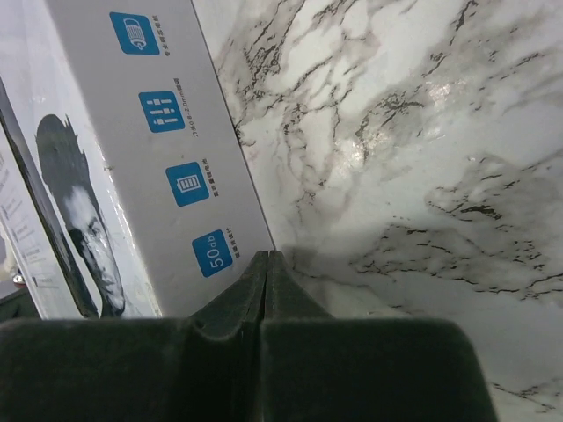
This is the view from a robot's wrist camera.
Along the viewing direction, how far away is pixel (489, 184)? around 95 millimeters
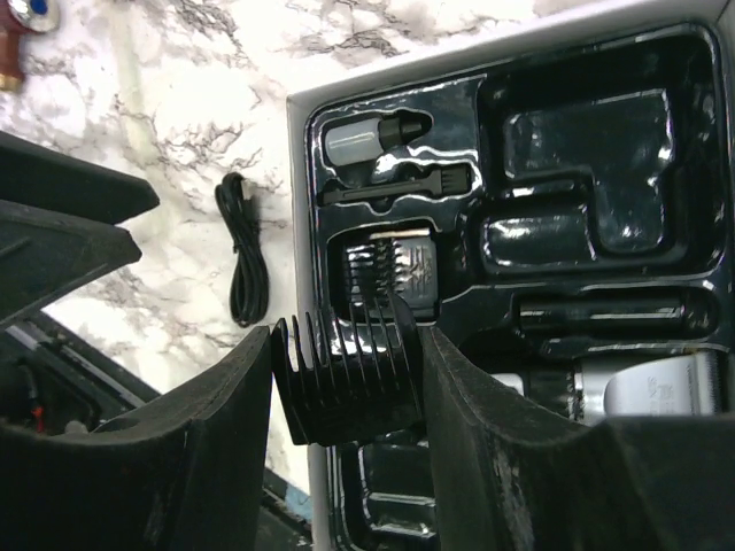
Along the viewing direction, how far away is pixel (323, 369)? around 140 millimeters
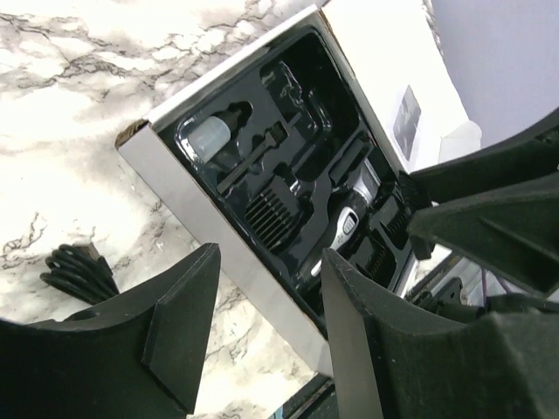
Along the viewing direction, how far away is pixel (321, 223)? around 292 millimeters
